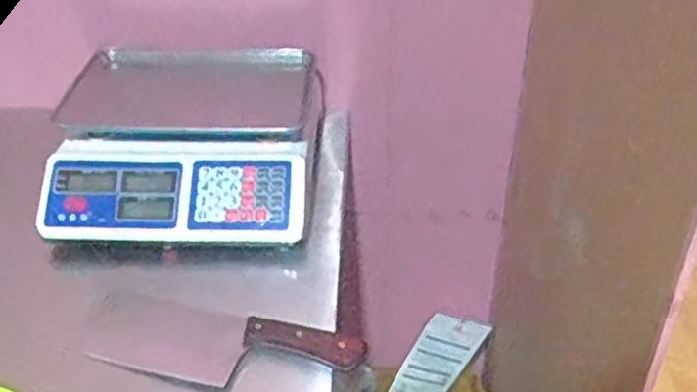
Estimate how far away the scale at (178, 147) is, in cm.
94.9
